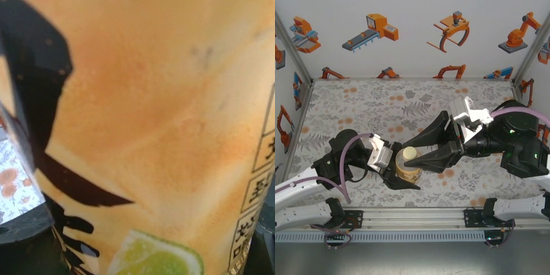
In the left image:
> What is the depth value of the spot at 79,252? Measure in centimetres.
7.3 centimetres
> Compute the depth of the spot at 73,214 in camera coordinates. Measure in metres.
0.064 metres
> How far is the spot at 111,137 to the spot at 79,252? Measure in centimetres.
3.7 centimetres
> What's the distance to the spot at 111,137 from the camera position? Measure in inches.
2.0 inches
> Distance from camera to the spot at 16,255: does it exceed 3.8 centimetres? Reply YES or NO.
YES
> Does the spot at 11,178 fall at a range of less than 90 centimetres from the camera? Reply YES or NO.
YES
